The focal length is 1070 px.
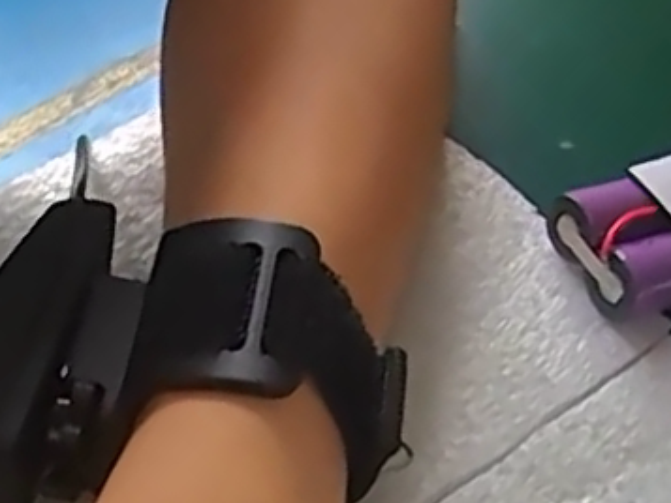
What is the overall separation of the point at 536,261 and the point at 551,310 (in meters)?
0.015

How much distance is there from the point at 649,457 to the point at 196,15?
0.493 ft

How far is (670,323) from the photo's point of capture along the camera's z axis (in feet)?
0.871

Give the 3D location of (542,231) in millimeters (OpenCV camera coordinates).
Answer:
(53, -5, 275)

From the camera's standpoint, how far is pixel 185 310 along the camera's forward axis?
0.613ft

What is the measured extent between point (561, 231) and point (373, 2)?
2.97 inches

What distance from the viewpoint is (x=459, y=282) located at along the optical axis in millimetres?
263

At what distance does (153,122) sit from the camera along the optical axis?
29.3cm

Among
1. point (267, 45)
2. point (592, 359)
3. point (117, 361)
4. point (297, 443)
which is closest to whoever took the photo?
point (297, 443)

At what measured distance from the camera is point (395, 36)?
24.6 cm

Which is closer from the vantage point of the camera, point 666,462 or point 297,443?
point 297,443

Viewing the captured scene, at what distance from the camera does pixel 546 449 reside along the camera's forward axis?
9.38 inches

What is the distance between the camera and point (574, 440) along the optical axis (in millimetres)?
240

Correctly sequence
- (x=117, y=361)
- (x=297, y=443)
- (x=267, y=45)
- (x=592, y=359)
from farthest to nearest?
(x=592, y=359) → (x=267, y=45) → (x=117, y=361) → (x=297, y=443)

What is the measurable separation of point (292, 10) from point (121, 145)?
0.259 ft

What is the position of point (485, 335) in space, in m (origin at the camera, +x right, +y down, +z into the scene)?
(0.036, 0.020, 0.254)

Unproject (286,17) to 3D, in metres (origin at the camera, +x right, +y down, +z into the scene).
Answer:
(-0.011, -0.052, 0.234)

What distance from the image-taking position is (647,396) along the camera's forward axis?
24.8cm

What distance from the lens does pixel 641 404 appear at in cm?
24.6

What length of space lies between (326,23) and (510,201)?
0.251 ft

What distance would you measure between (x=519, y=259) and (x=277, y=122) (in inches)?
3.28

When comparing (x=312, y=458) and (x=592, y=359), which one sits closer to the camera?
(x=312, y=458)

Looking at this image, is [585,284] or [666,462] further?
[585,284]
